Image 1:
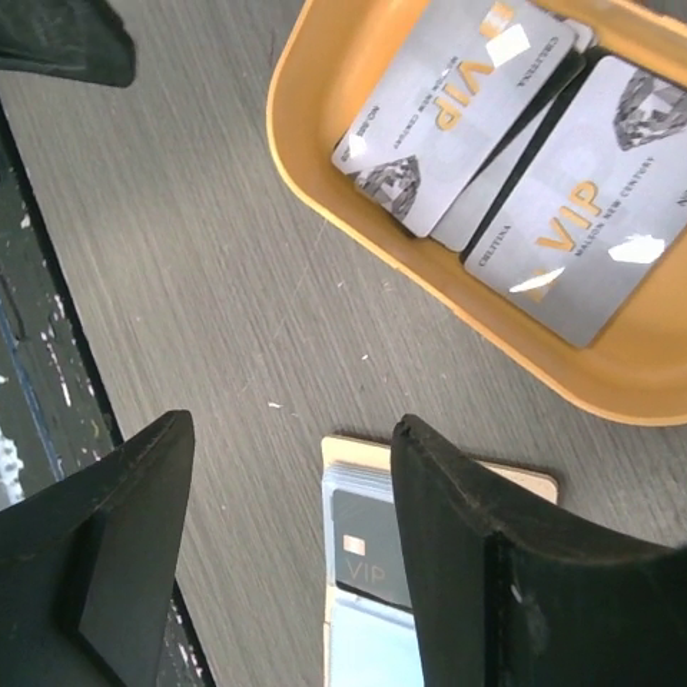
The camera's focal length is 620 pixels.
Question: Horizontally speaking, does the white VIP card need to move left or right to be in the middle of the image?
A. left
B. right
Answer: A. left

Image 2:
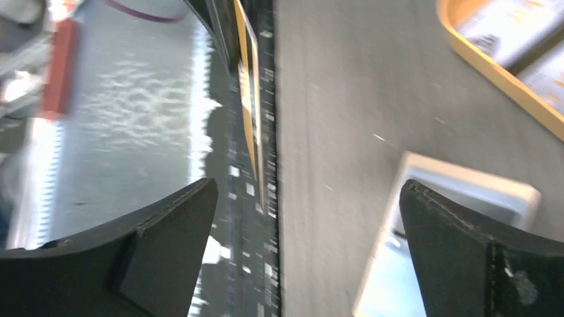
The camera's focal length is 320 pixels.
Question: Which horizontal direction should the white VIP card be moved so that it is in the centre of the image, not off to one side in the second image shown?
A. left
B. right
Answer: A. left

